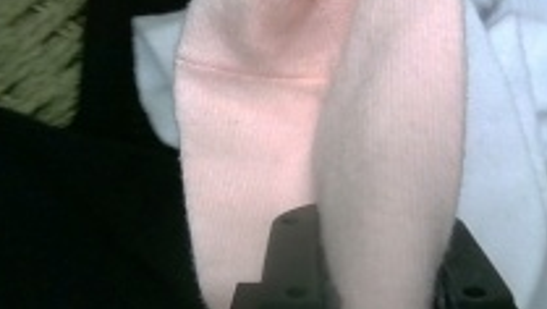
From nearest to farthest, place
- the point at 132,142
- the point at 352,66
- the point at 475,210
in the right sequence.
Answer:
the point at 352,66 → the point at 475,210 → the point at 132,142

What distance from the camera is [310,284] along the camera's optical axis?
7.8 centimetres

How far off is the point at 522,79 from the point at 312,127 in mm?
71

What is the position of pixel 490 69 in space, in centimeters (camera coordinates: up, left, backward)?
(2.1, -5.5, -14.3)

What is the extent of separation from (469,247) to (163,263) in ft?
0.262

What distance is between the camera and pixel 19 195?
148mm

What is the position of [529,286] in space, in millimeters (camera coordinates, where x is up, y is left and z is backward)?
(-32, -63, -134)

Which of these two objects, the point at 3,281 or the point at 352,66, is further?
the point at 3,281

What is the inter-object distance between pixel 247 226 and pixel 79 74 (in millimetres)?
87

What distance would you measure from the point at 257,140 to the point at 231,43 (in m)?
0.018

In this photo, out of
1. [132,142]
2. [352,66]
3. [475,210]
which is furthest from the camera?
[132,142]

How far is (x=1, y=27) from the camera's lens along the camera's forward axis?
0.580 feet

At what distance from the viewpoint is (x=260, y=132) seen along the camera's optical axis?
0.107m

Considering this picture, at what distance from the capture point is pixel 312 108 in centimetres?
10.8

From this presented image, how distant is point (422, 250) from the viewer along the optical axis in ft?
0.262

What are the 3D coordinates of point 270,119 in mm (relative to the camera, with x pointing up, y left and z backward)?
(6, 0, -108)

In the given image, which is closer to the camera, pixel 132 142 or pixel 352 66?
pixel 352 66

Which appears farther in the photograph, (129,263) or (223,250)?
(129,263)

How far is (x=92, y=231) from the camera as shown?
14.6 cm

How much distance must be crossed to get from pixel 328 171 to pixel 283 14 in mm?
30

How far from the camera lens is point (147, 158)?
0.145 m

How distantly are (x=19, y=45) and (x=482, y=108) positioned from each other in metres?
0.133

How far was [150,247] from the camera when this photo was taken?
0.460 ft
